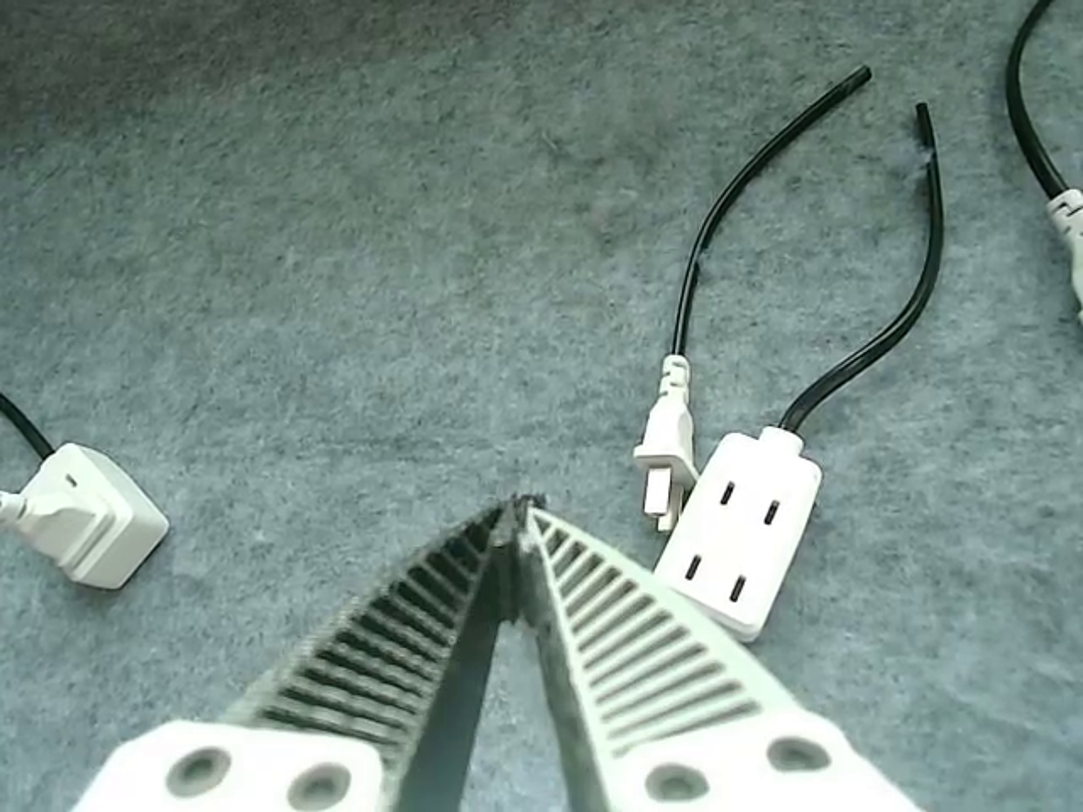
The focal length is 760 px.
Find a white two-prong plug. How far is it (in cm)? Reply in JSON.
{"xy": [80, 511], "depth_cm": 24.3}
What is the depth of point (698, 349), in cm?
23.8
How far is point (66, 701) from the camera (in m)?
0.251
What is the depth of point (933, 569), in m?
0.198
